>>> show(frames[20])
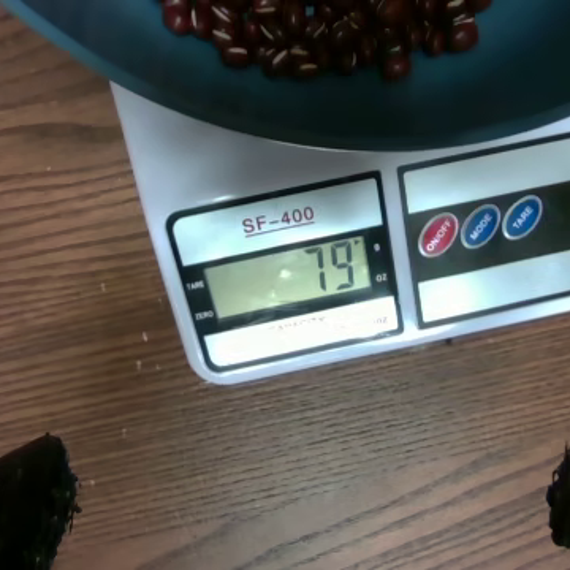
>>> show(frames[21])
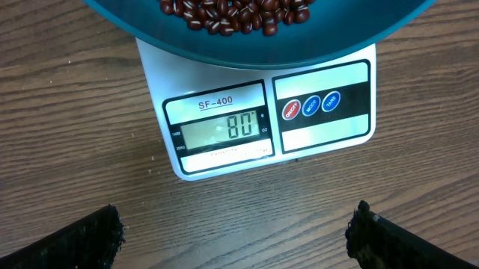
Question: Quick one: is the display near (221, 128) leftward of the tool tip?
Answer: Yes

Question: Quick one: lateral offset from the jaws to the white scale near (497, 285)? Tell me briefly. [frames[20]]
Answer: It's 6.0 centimeters right.

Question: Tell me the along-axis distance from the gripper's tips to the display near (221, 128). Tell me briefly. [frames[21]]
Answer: 8.4 centimeters along the approach axis.

